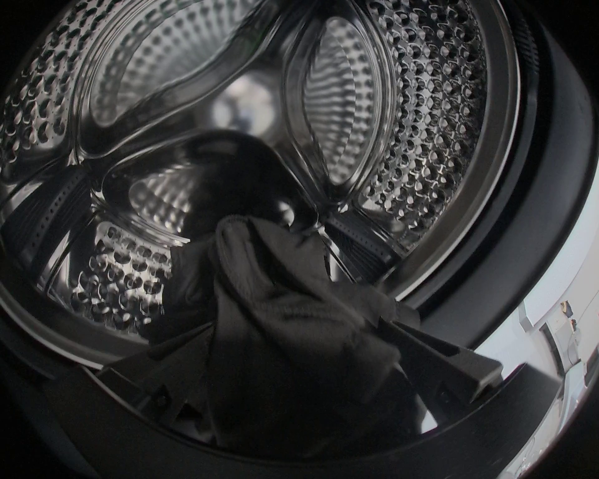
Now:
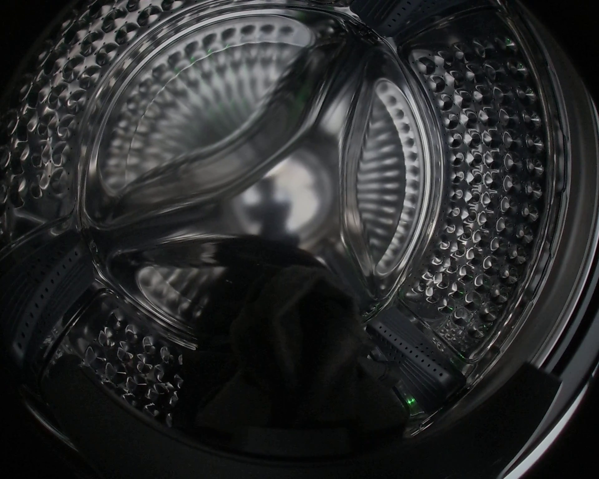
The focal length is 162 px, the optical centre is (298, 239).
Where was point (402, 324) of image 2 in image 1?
[353, 221]
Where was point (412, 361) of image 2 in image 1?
[362, 246]
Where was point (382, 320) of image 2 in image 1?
[337, 218]
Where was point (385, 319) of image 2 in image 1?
[339, 217]
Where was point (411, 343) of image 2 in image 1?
[359, 233]
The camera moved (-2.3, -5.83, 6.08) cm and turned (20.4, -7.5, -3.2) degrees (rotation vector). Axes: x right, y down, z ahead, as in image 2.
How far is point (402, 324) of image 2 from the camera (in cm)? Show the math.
Match in image 1: (353, 221)
Lens distortion: too large to triangulate
Depth by eye ≈ 21.0 cm
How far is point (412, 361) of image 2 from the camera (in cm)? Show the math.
Match in image 1: (362, 246)
Lens distortion: too large to triangulate
Depth by eye ≈ 14.8 cm
